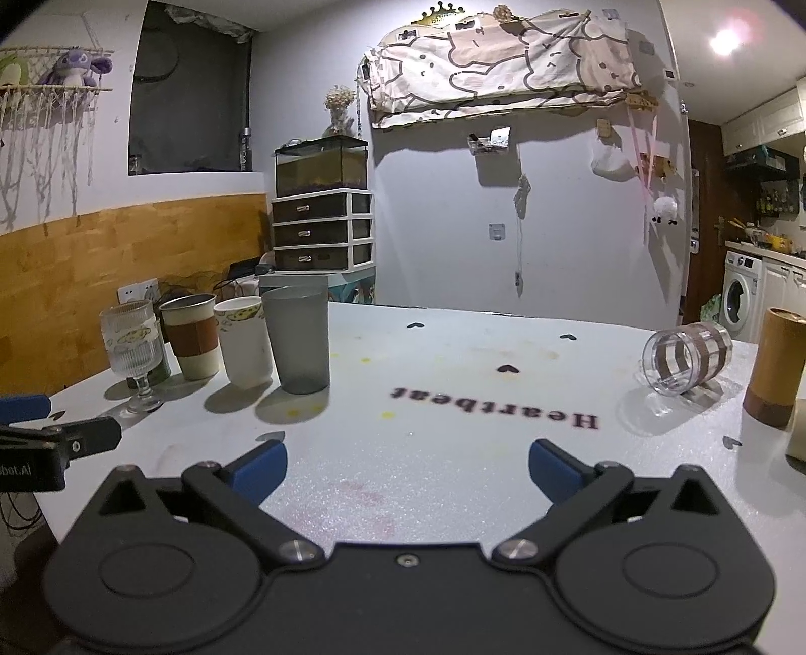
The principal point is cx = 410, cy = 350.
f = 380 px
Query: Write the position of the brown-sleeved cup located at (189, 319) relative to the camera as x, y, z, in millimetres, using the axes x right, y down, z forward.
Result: [-276, -38, 406]
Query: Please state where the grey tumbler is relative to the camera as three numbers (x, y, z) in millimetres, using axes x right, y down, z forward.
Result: [-118, -38, 367]
